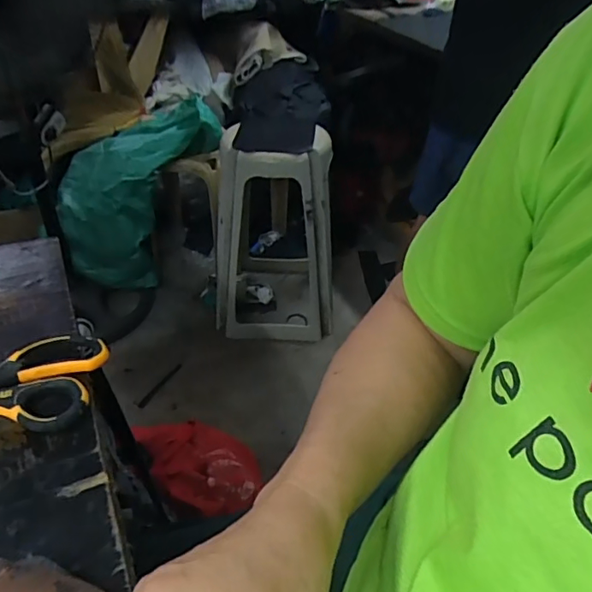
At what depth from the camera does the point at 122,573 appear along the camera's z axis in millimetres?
295

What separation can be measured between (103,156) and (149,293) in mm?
437

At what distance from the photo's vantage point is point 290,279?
171.7 cm

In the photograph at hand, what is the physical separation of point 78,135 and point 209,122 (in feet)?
1.558

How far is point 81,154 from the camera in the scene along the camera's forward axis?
155.3 centimetres

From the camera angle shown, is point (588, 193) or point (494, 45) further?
point (494, 45)

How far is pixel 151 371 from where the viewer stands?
1424 mm

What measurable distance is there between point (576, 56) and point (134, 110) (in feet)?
6.136

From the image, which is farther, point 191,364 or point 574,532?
point 191,364

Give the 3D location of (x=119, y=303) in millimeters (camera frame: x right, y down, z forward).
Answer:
(-559, 23, 1635)

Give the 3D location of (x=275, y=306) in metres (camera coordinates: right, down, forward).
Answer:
(-0.066, 0.034, 1.623)

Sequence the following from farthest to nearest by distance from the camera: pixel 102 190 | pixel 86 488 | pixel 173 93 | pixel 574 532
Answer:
1. pixel 173 93
2. pixel 102 190
3. pixel 86 488
4. pixel 574 532

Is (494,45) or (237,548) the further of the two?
(494,45)

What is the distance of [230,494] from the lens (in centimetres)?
89.5

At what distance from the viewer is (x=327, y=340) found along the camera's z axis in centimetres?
151.0

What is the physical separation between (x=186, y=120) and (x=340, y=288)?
688 millimetres

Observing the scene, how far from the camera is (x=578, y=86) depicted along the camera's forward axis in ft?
0.677

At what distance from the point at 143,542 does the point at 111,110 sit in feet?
5.327

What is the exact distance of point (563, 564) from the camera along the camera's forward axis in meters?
0.188

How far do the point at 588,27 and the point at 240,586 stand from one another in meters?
0.263

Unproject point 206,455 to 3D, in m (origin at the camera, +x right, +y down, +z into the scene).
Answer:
(-0.163, 0.292, 0.945)

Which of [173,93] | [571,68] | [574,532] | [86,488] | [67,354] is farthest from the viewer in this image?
[173,93]

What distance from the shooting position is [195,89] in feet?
6.707
